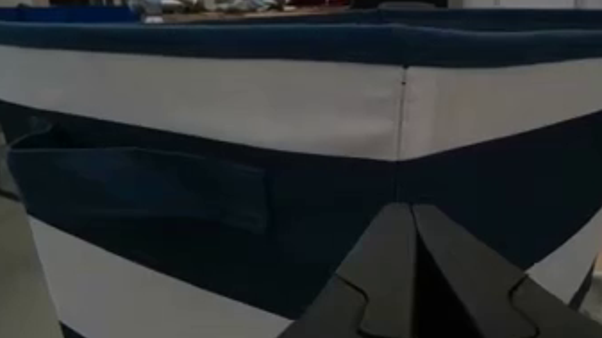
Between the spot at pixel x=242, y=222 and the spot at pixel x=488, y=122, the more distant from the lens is the spot at pixel x=242, y=222.
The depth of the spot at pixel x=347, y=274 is 77 millimetres.
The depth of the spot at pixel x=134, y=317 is 277 millimetres.
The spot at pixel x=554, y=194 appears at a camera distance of 238 millimetres.
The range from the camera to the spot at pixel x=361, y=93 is 168 millimetres.
